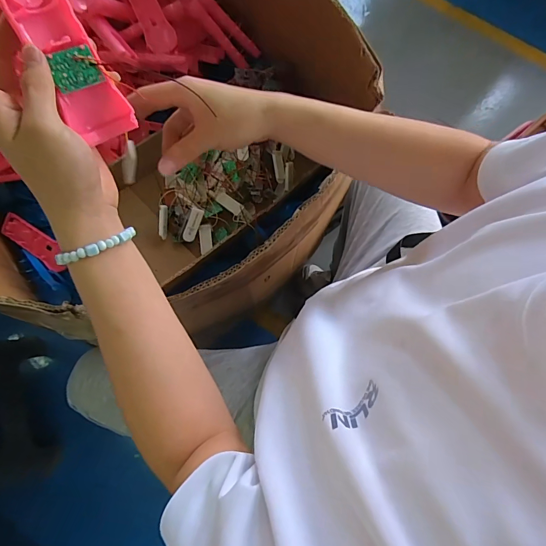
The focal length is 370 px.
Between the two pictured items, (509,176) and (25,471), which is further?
(25,471)

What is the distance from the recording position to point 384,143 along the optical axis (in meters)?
0.370

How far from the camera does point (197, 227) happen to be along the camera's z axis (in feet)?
2.096

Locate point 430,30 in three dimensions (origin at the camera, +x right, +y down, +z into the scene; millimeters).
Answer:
(617, -949, 1452)

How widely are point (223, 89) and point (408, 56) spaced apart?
1399mm

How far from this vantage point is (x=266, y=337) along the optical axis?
1.042 meters

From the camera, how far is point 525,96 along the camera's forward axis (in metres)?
1.379

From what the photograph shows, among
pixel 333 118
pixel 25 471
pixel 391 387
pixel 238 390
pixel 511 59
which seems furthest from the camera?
pixel 511 59

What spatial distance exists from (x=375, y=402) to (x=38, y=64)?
30.3 cm

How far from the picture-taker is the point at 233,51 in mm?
742

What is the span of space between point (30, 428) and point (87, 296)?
93.5cm

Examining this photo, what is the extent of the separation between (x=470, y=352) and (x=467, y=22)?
5.879ft

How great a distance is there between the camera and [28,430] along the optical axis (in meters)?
0.960

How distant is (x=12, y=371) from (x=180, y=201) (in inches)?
29.86

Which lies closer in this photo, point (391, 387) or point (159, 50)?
point (391, 387)

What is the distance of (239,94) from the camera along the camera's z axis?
13.46 inches

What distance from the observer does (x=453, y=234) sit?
1.055 feet

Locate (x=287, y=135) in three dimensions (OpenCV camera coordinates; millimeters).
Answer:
(14, -136, 365)

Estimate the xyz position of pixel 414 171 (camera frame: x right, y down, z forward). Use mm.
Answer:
(147, -105, 383)

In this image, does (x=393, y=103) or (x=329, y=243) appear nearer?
(x=329, y=243)

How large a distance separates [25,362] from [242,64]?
3.195 feet

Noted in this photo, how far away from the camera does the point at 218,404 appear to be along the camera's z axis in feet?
1.093

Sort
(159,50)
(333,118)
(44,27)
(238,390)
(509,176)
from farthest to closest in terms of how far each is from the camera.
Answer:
(159,50) → (238,390) → (333,118) → (509,176) → (44,27)
